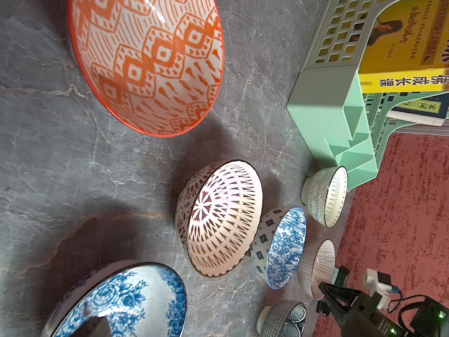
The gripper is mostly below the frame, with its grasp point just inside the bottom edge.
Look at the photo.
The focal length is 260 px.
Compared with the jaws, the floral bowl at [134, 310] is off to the left.
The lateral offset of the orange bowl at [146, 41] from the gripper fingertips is 2.5 in left.
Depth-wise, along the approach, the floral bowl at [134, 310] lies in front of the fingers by 4.1 in.
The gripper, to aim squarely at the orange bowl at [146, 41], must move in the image up.
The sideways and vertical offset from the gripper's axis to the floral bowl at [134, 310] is 3.3 in left and 4.9 in down.
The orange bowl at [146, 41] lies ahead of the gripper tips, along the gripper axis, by 6.9 in.
